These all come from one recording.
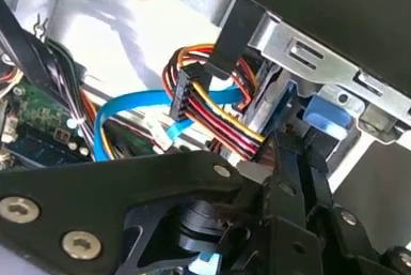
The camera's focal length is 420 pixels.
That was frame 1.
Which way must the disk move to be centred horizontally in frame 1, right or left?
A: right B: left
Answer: B
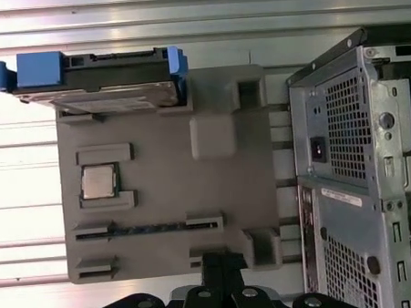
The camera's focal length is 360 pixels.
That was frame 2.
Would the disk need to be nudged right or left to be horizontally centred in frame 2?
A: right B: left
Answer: A
